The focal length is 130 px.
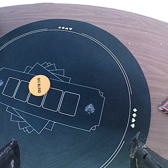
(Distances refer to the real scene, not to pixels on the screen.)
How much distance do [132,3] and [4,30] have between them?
44.4 centimetres

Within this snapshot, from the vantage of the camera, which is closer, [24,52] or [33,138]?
[33,138]

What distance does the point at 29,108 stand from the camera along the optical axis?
244 millimetres

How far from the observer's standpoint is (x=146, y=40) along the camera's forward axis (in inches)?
12.99

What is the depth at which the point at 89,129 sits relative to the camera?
232 millimetres

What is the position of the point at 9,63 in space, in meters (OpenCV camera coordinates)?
(-0.188, -0.051, 0.286)

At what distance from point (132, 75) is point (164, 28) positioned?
260mm

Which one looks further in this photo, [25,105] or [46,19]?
[46,19]

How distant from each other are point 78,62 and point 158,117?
0.720 feet

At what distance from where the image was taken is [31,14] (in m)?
0.371

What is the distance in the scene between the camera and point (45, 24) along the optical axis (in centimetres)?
34.4

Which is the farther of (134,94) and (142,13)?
(142,13)

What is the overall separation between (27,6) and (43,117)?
0.419 m

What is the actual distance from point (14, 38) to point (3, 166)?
0.354 meters

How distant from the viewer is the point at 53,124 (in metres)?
0.234

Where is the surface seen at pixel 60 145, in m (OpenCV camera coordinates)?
(-0.043, 0.115, 0.218)

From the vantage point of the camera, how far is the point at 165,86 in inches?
10.80

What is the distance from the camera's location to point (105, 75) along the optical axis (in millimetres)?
279

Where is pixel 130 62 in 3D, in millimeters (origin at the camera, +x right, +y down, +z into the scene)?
(113, -51, 294)

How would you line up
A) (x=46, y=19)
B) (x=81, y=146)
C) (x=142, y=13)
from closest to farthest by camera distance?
(x=81, y=146) → (x=46, y=19) → (x=142, y=13)

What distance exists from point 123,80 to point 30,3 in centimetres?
44.4

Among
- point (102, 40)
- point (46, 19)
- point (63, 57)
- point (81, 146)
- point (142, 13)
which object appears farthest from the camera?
point (142, 13)

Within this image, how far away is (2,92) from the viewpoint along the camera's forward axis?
255 millimetres
